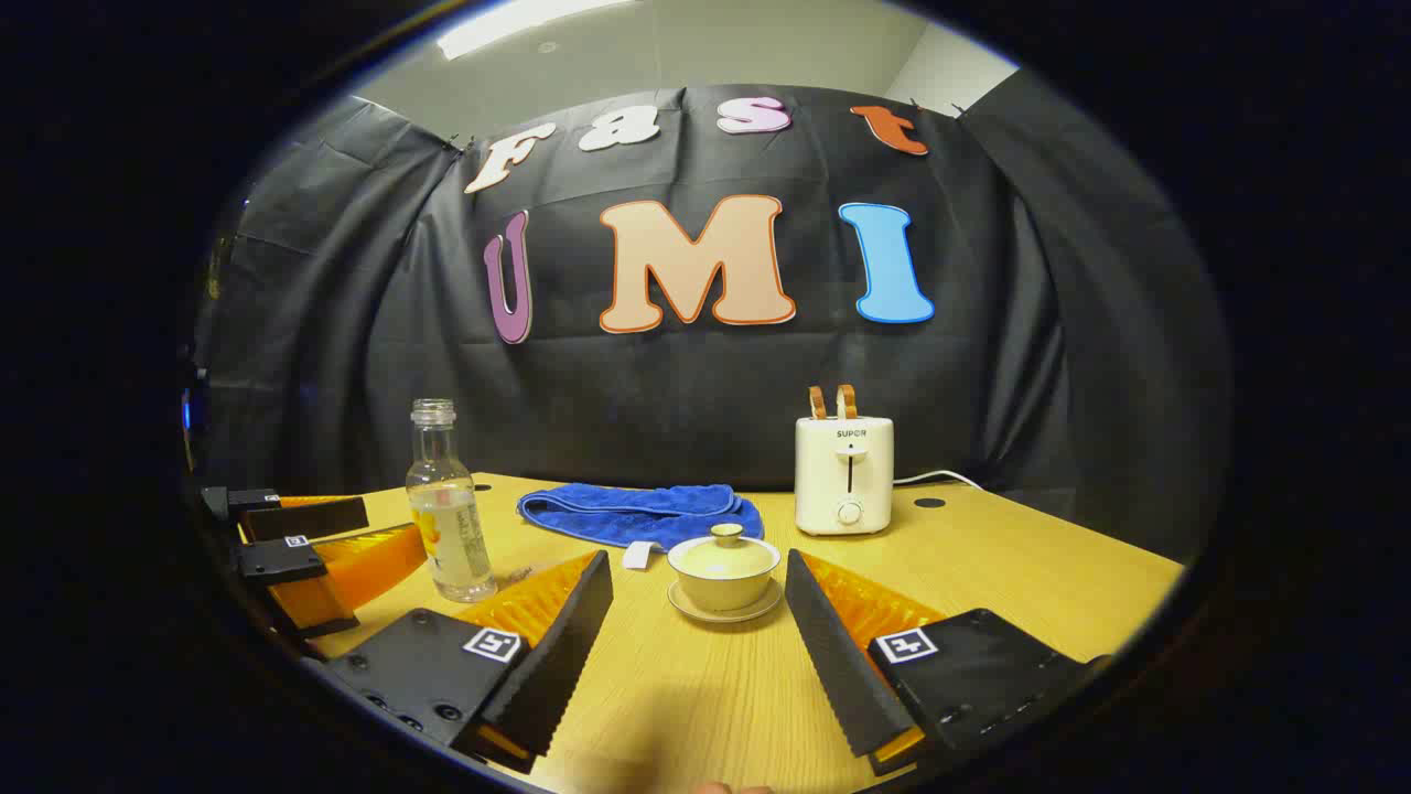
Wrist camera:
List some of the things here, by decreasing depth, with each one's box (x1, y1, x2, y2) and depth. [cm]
1. purple letter U: [484, 211, 532, 344], 67.8 cm
2. beige letter M: [600, 194, 796, 333], 64.5 cm
3. blue letter I: [839, 203, 935, 323], 61.5 cm
4. blue towel: [517, 483, 763, 550], 48.5 cm
5. white toaster: [795, 385, 894, 535], 42.3 cm
6. clear plastic bottle: [407, 399, 497, 602], 21.7 cm

